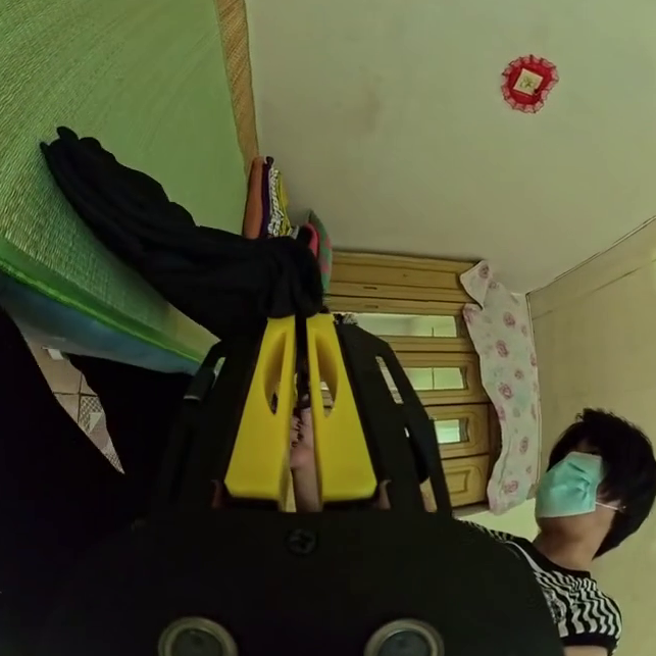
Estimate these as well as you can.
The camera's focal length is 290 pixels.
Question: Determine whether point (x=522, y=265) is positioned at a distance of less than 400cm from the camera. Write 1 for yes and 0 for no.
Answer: 1

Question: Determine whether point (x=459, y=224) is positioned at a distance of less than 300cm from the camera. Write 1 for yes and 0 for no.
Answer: 1

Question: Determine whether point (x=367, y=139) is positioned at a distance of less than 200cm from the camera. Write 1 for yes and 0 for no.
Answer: 1

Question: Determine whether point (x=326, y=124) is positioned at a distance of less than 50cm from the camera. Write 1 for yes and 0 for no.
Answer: 0

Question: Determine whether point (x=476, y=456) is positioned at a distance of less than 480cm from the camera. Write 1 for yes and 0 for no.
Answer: 1

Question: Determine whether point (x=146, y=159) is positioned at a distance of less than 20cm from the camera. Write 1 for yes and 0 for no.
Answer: 0

